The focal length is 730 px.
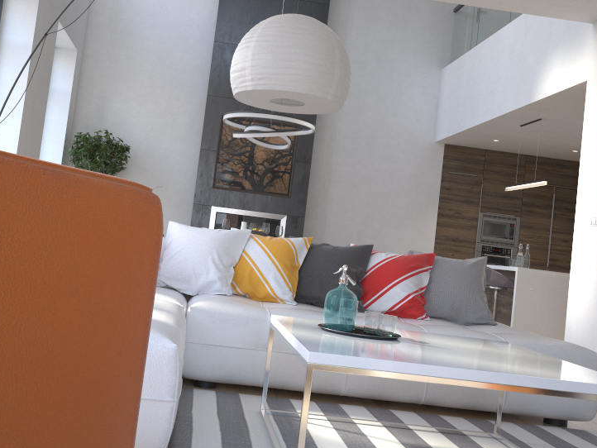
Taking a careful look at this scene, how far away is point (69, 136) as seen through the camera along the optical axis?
31.3 feet

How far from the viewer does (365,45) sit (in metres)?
10.3

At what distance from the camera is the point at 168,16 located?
9952mm

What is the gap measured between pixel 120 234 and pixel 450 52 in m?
10.3

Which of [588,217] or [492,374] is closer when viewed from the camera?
[492,374]

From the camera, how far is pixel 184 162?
994cm

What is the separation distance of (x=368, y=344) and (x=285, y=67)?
137 centimetres

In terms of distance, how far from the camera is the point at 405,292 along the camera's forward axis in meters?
4.38

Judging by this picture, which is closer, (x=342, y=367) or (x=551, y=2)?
(x=342, y=367)

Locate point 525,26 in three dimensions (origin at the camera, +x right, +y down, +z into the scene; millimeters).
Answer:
(2390, -2092, 7817)

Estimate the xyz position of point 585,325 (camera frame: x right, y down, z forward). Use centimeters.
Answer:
(228, 80, 605)

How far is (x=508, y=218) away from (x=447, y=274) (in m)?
6.77

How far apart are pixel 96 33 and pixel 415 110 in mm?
4569

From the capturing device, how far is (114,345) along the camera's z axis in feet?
2.60

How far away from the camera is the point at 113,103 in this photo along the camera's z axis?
9822mm

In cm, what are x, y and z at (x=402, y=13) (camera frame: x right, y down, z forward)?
(147, -299, 1042)

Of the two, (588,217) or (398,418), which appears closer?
(398,418)

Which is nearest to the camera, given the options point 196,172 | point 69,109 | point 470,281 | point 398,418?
point 398,418

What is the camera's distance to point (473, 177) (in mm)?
10507

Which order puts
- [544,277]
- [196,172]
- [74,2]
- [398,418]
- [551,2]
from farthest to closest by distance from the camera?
[196,172] → [74,2] → [544,277] → [551,2] → [398,418]

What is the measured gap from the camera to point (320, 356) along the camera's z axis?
2226 millimetres

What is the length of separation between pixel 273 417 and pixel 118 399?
2501 mm

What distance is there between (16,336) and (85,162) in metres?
8.77
